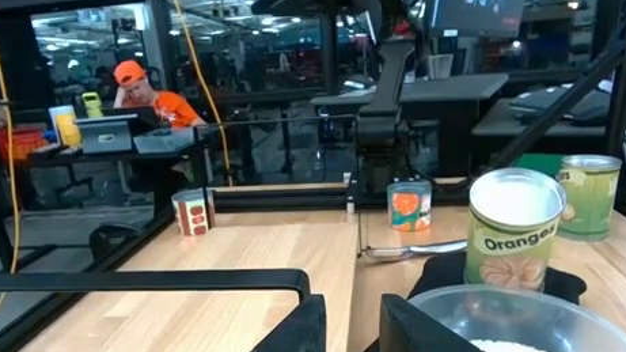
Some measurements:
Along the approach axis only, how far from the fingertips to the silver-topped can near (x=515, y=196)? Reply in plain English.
Roughly 0.231 m ahead of the tips.
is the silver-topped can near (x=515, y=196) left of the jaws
no
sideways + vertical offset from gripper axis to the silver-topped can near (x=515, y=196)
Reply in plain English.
Move the gripper 0.147 m to the right and 0.032 m down.
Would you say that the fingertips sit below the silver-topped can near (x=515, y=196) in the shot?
Yes.
